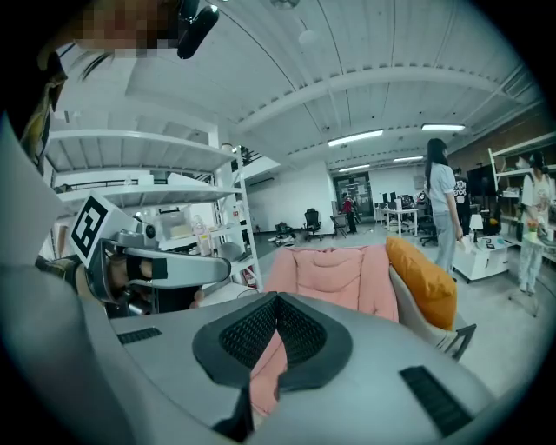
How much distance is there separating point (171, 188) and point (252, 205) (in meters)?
4.84

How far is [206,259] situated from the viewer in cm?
11.3

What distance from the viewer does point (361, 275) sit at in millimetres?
553

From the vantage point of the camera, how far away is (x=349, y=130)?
8.294 ft

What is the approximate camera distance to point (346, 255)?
0.63m

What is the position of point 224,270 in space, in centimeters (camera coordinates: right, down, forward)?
(-5.2, 4.4, 11.8)

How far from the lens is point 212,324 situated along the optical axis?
59 millimetres

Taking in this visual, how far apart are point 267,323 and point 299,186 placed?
15.948ft

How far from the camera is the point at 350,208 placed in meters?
4.13

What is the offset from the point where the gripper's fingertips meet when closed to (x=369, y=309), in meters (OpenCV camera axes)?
(0.387, 0.296, 0.314)

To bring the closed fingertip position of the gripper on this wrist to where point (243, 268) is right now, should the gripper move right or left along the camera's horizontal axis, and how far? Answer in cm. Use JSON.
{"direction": "left", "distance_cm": 37.4}

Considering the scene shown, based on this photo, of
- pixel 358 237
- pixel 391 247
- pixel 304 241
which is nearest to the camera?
pixel 391 247

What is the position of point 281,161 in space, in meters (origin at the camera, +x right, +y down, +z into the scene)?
(0.091, -1.894, 3.614)

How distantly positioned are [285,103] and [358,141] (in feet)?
8.93

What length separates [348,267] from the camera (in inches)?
23.56

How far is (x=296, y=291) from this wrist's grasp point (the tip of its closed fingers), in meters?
0.68

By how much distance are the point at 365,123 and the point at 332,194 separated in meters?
2.56

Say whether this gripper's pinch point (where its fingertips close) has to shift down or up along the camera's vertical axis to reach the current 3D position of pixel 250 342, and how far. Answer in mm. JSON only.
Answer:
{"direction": "down", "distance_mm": 28}

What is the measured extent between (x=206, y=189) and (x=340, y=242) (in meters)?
3.53

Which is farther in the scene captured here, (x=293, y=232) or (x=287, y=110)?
(x=293, y=232)

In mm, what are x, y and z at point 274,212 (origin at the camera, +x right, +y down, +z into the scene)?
(-155, -524, 5210)

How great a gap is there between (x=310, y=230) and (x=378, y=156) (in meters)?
3.91

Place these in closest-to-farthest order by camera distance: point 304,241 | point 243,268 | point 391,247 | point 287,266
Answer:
point 391,247
point 287,266
point 243,268
point 304,241

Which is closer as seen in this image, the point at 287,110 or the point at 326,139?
the point at 287,110

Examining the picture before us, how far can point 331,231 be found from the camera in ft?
14.29

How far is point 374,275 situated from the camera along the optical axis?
47.5 cm

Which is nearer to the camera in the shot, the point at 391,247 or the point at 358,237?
the point at 391,247
